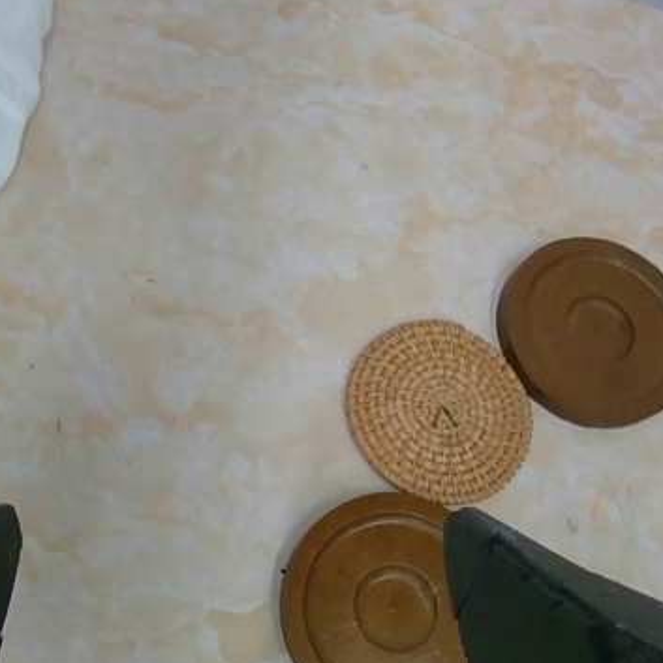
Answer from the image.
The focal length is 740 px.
Width-wise, the tan woven round coaster at pixel <436, 399> comes in at 9.8 cm.
As the crow flies, the dark brown coaster at pixel <596, 329> to the tan woven round coaster at pixel <436, 399> is 10.4 cm.
From where the picture was taken, the dark brown coaster at pixel <596, 329> is about 39.9 cm away.
